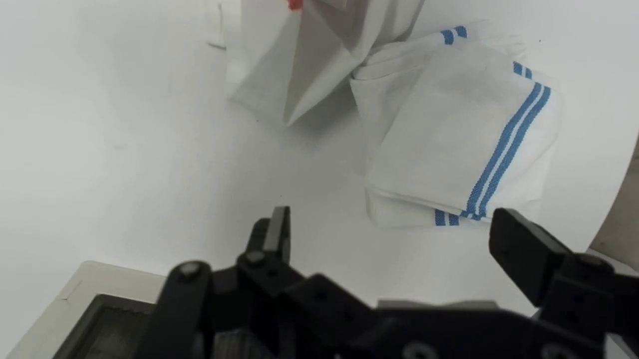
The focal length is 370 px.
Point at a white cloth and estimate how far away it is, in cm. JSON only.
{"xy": [436, 175], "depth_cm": 36.3}
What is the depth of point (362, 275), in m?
0.49
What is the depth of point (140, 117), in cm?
39.1
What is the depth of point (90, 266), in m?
0.46
